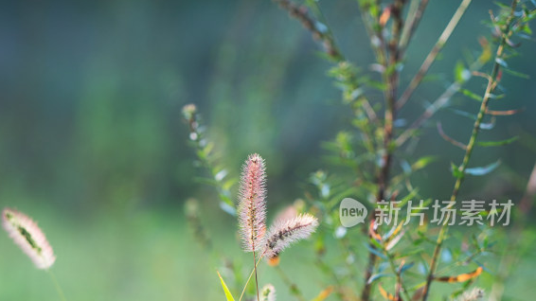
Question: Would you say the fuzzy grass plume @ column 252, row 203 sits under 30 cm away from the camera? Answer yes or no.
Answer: No

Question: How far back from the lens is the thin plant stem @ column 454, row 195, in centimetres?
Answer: The depth is 50.0 cm.

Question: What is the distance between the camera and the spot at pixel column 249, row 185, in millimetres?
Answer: Looks like 453 mm.

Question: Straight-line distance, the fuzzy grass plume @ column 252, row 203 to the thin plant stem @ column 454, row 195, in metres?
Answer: Best guess: 0.138 m.

